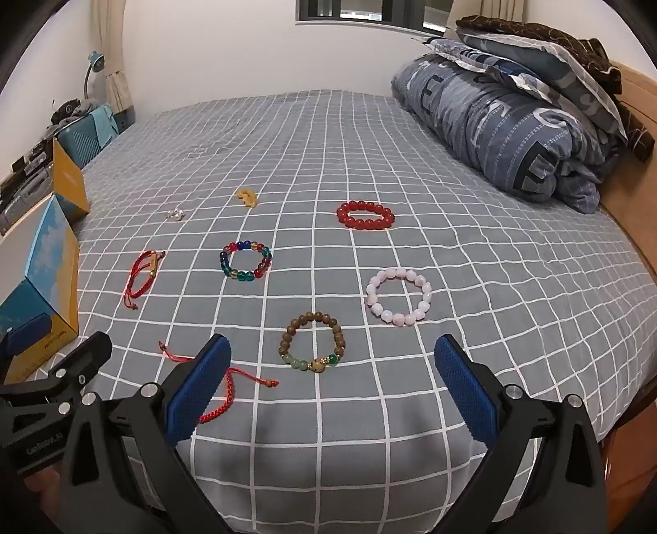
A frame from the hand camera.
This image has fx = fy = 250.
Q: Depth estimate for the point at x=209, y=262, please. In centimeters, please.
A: I'd say 27.7 centimeters.
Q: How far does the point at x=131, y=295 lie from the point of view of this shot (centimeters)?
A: That's 23.0 centimeters.
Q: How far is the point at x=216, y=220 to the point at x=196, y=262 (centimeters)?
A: approx 9.1 centimeters
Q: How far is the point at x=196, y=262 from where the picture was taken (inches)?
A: Approximately 10.8 inches.
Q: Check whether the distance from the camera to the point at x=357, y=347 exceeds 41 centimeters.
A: No.
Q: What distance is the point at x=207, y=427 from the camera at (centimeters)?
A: Maybe 14.8 centimeters.
